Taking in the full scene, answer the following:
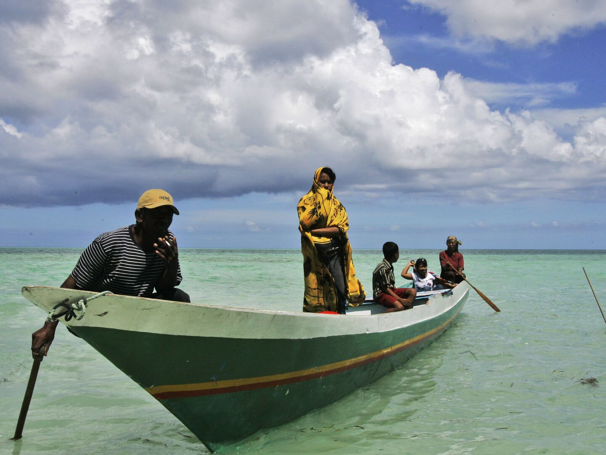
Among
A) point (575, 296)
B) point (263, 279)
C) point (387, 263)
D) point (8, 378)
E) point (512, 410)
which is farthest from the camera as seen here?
point (263, 279)

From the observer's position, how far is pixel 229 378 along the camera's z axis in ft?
11.7

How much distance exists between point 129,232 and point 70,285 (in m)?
0.48

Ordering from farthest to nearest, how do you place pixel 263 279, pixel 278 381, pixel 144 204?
pixel 263 279, pixel 278 381, pixel 144 204

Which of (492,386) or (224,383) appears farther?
(492,386)

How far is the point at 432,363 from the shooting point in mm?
6844

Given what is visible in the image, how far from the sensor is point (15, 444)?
4042 millimetres

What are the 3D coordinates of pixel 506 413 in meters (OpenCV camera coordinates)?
(1.94, 1.78, 4.80)

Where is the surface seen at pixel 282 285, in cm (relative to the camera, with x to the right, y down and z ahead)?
(-80, 228, 1990)

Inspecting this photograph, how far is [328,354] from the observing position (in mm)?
4298

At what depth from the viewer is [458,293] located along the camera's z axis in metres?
9.76

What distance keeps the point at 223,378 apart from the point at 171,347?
1.67ft

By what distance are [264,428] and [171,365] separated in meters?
1.17

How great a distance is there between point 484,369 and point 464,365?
28cm

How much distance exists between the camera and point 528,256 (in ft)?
217

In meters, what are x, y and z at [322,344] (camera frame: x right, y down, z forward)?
(0.17, 0.97, 4.17)

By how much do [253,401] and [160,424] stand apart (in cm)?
124

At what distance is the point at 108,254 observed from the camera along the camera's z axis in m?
3.22

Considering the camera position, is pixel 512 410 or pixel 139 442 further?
pixel 512 410

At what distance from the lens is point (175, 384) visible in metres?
3.39

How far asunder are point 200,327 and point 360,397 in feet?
8.35

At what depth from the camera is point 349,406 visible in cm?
488

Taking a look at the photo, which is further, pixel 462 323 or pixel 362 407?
pixel 462 323
